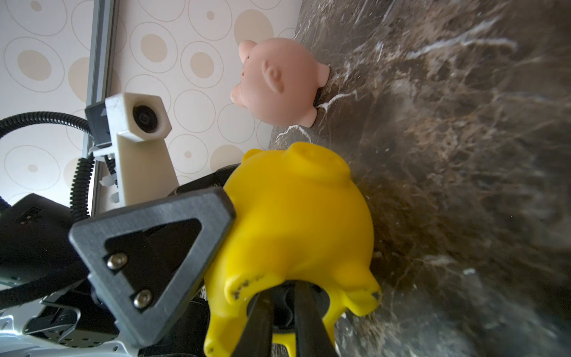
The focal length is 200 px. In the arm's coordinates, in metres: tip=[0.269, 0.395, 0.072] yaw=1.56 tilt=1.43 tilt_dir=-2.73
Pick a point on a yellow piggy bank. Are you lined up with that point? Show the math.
Yellow piggy bank: at (300, 234)
Spot straight below the gripper: (327, 295)
Gap right in the picture ≈ 0.024 m (measured parallel to the ground, though from here the point appears left of the landing spot)
Gap up in the picture ≈ 0.017 m
Picture right, in the arm's axes = (cos(yaw), sin(yaw)) = (cos(1.56), sin(1.56)) = (0.011, 1.000)
Picture up, in the arm's axes = (-sin(yaw), cos(yaw)) = (-1.000, 0.011)
Move = gap right · picture right + gap up · picture up = 0.024 · (0.011, 1.000) + 0.017 · (-1.000, 0.011) = (-0.017, 0.024) m
Target = tip + move = (0.269, 0.395) + (-0.017, 0.024) = (0.252, 0.419) m
Distance to move = √((-0.017)² + 0.024²) = 0.029 m
Lined up (within 0.02 m)? 0.029 ≥ 0.02, so no
